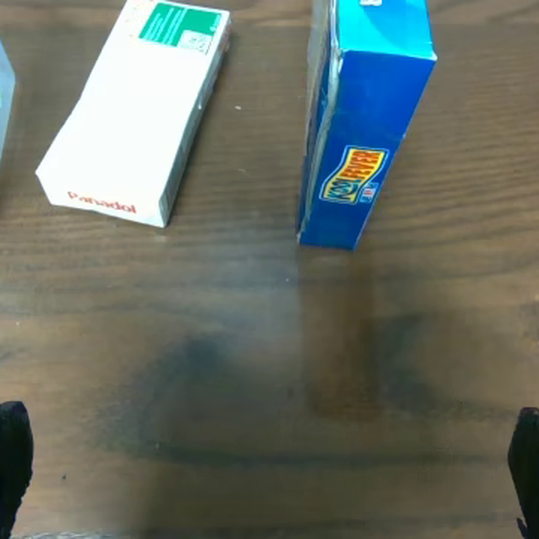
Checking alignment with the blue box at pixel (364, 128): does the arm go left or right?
Right.
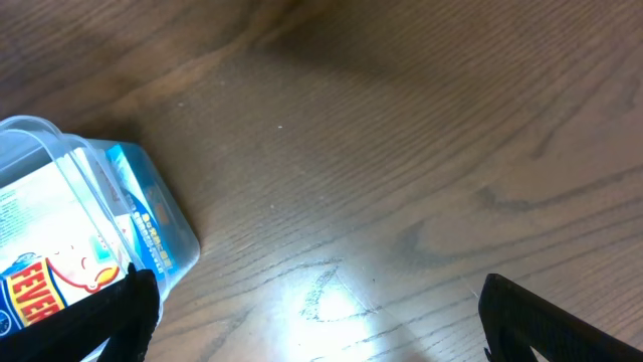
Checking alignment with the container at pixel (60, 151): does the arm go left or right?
Left.
